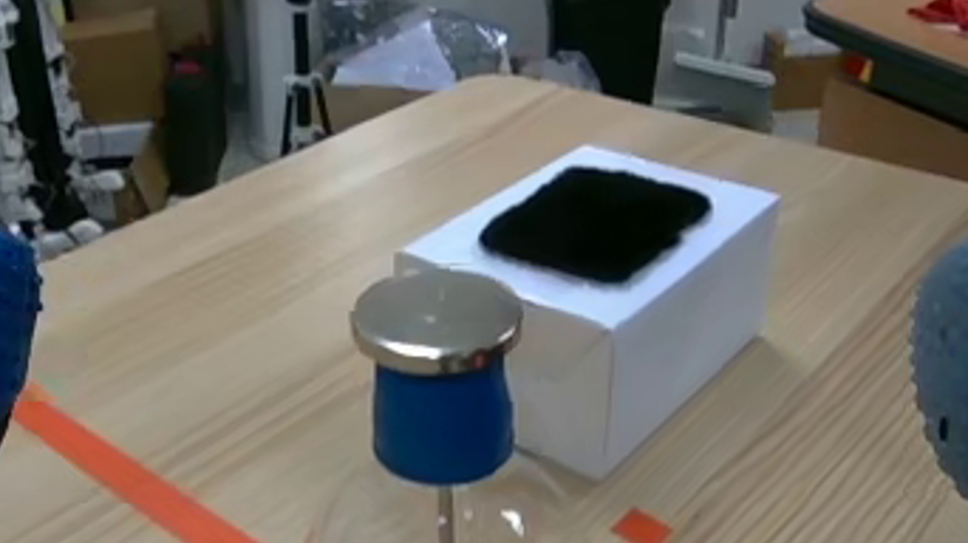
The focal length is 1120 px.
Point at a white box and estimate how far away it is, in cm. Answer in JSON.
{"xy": [615, 357], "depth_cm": 44.6}
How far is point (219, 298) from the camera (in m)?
0.631
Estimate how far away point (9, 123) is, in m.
1.964
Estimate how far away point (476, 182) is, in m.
0.759
